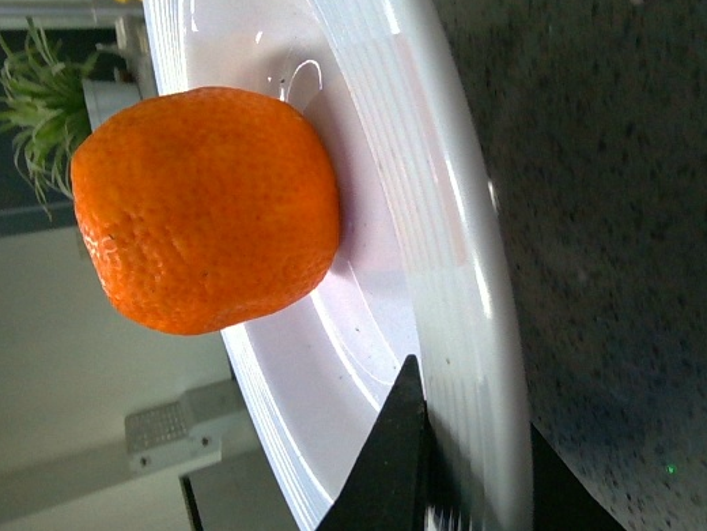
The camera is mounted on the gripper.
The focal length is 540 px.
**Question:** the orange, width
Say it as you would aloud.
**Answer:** six centimetres

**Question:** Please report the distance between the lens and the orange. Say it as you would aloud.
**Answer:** twelve centimetres

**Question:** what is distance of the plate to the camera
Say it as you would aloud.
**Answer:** six centimetres

